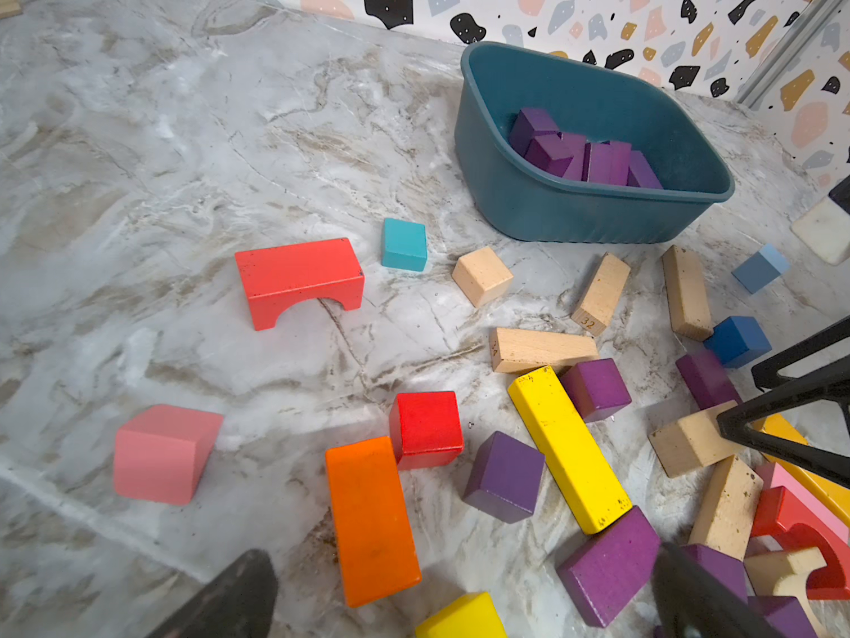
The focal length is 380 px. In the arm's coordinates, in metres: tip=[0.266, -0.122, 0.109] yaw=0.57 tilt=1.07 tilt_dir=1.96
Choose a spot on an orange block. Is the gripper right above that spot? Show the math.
Orange block: at (378, 554)
Going straight down, the gripper lands at: (413, 581)
Offset right in the picture ≈ -0.015 m
Offset up in the picture ≈ 0.007 m
Picture right, in the arm's axes = (cos(yaw), sin(yaw)) = (cos(0.57), sin(0.57)) = (0.842, 0.540)
Picture up, in the arm's axes = (-sin(yaw), cos(yaw)) = (-0.540, 0.842)
Move = offset right · picture right + offset up · picture up = -0.015 · (0.842, 0.540) + 0.007 · (-0.540, 0.842) = (-0.016, -0.002) m
New position = tip + move = (0.266, -0.122) + (-0.016, -0.002) = (0.250, -0.124) m
Length of the move = √((-0.016)² + (-0.002)²) = 0.016 m
Lined up (within 0.02 m)? 0.016 < 0.02, so yes
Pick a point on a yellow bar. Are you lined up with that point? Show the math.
Yellow bar: at (580, 470)
Going straight down, the gripper lands at: (413, 581)
Offset right in the picture ≈ 0.093 m
Offset up in the picture ≈ 0.051 m
Picture right, in the arm's axes = (cos(yaw), sin(yaw)) = (cos(0.57), sin(0.57)) = (0.842, 0.540)
Picture up, in the arm's axes = (-sin(yaw), cos(yaw)) = (-0.540, 0.842)
Move = offset right · picture right + offset up · picture up = 0.093 · (0.842, 0.540) + 0.051 · (-0.540, 0.842) = (0.051, 0.093) m
New position = tip + move = (0.266, -0.122) + (0.051, 0.093) = (0.317, -0.029) m
Length of the move = √(0.051² + 0.093²) = 0.106 m
Lined up (within 0.02 m)? 0.106 ≥ 0.02, so no
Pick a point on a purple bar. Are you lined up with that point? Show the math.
Purple bar: at (607, 571)
Going straight down, the gripper lands at: (413, 581)
Offset right in the picture ≈ 0.101 m
Offset up in the picture ≈ 0.005 m
Picture right, in the arm's axes = (cos(yaw), sin(yaw)) = (cos(0.57), sin(0.57)) = (0.842, 0.540)
Picture up, in the arm's axes = (-sin(yaw), cos(yaw)) = (-0.540, 0.842)
Move = offset right · picture right + offset up · picture up = 0.101 · (0.842, 0.540) + 0.005 · (-0.540, 0.842) = (0.082, 0.059) m
New position = tip + move = (0.266, -0.122) + (0.082, 0.059) = (0.348, -0.063) m
Length of the move = √(0.082² + 0.059²) = 0.101 m
Lined up (within 0.02 m)? 0.101 ≥ 0.02, so no
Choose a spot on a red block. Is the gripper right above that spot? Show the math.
Red block: at (296, 273)
Going straight down, the gripper lands at: (413, 581)
Offset right in the picture ≈ -0.071 m
Offset up in the picture ≈ 0.125 m
Picture right, in the arm's axes = (cos(yaw), sin(yaw)) = (cos(0.57), sin(0.57)) = (0.842, 0.540)
Picture up, in the arm's axes = (-sin(yaw), cos(yaw)) = (-0.540, 0.842)
Move = offset right · picture right + offset up · picture up = -0.071 · (0.842, 0.540) + 0.125 · (-0.540, 0.842) = (-0.127, 0.067) m
New position = tip + move = (0.266, -0.122) + (-0.127, 0.067) = (0.139, -0.055) m
Length of the move = √((-0.127)² + 0.067²) = 0.144 m
Lined up (within 0.02 m)? 0.144 ≥ 0.02, so no
